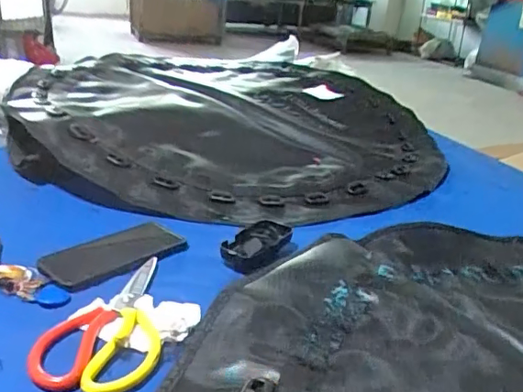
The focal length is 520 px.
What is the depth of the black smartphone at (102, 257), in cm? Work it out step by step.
Edge pixels: (47, 277), (178, 234)
Physical size across the line of sight ≈ 16.9 cm
Apparent size = sqrt((178 - 47)^2 + (277 - 234)^2) = 138 px
Depth = focal length * physical size / apparent size = 520 * 16.9 / 138 = 63.7 cm
